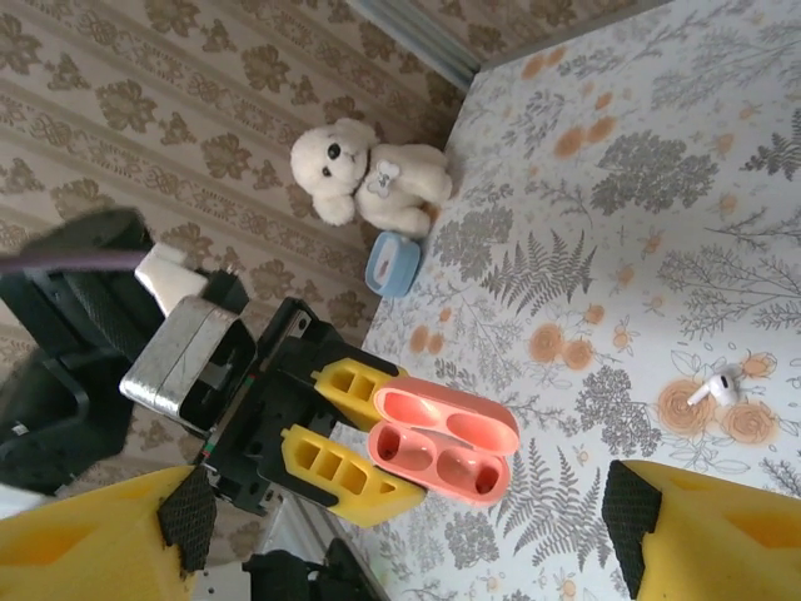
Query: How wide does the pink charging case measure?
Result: 2.1 inches.
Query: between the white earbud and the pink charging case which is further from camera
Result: The white earbud.
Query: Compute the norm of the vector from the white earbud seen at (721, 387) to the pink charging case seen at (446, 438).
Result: 9.2 inches.
